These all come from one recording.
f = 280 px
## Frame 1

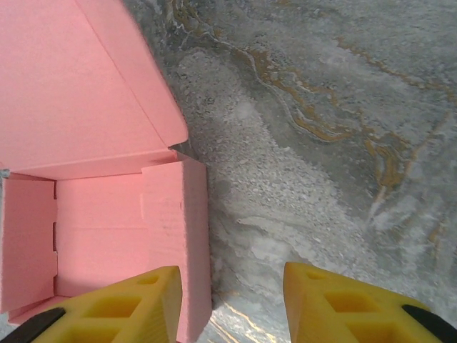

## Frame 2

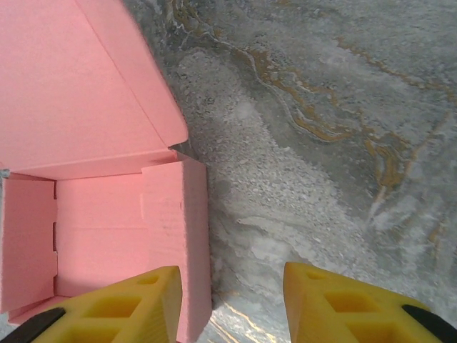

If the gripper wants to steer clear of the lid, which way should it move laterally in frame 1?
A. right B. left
A. right
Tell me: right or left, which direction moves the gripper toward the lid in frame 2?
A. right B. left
B. left
